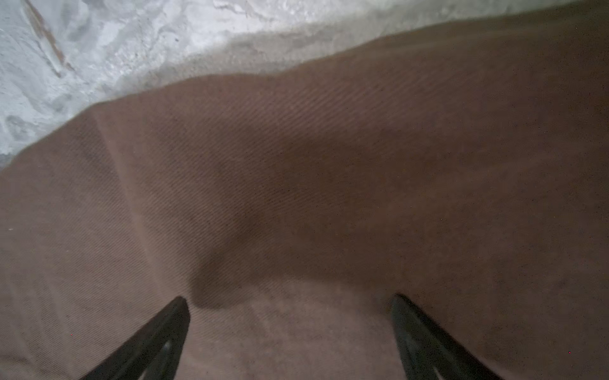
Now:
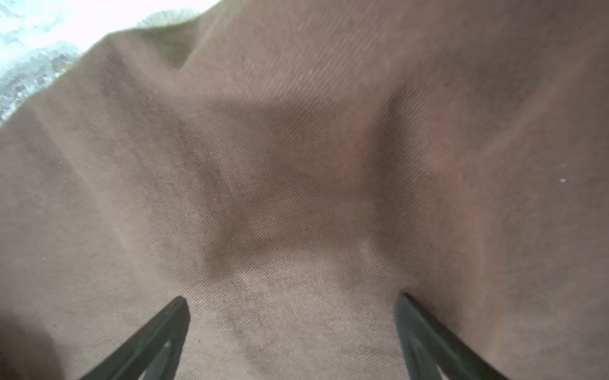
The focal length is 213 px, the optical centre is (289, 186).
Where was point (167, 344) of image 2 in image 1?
on the gripper
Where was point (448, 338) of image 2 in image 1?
on the gripper
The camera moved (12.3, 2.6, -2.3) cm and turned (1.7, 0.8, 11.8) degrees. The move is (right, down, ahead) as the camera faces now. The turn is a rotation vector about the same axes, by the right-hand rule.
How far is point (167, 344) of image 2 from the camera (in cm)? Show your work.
Same point in image 1: it moves with the camera, so can't triangulate
Estimated depth ≈ 7.9 cm
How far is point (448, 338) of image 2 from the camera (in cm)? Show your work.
Same point in image 1: it moves with the camera, so can't triangulate
Estimated depth ≈ 6.7 cm
